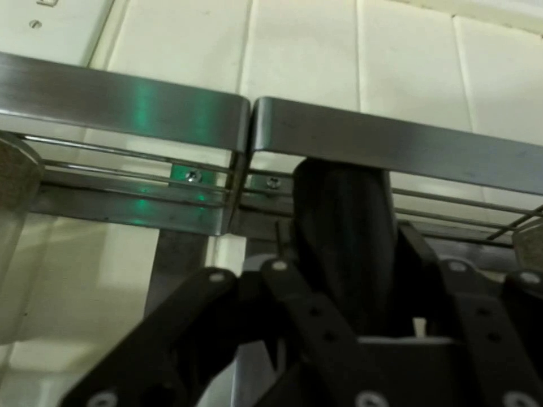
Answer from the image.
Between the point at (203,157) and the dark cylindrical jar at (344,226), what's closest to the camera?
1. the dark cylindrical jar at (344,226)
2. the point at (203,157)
1.
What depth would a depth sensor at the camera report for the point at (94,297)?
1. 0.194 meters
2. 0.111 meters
1.
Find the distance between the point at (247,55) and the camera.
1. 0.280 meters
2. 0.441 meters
1.
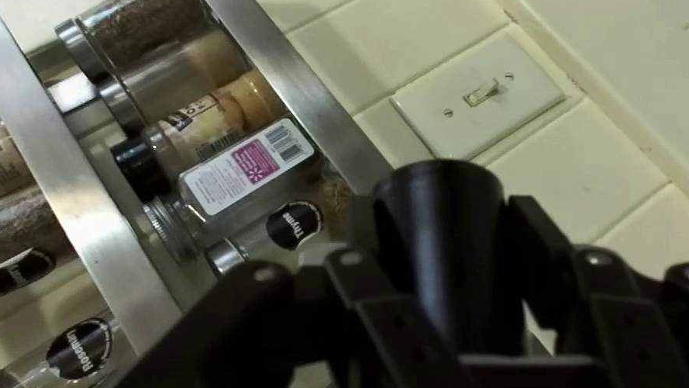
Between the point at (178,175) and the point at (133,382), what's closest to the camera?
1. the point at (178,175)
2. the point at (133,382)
2.
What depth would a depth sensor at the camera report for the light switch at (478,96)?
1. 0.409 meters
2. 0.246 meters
1.
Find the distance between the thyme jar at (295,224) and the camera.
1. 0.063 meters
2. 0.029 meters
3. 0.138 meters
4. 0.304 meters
4.
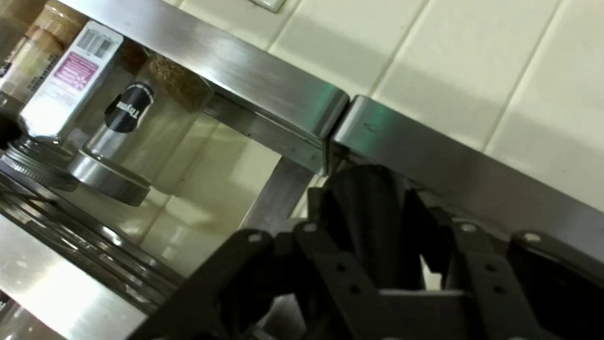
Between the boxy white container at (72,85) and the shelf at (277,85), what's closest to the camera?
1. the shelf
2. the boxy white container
1.
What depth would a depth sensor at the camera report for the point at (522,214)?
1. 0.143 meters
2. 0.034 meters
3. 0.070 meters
1.
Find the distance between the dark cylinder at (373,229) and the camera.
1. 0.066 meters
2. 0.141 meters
2.
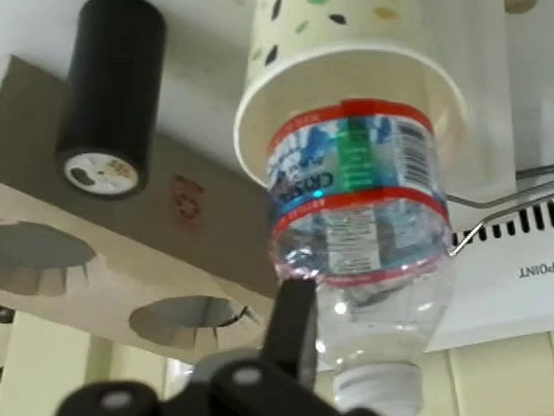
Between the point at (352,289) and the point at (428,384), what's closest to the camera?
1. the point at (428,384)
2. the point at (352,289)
2.
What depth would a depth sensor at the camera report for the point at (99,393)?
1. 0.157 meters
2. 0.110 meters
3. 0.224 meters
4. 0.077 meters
2.
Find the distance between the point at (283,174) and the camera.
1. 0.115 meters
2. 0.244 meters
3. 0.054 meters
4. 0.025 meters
2.
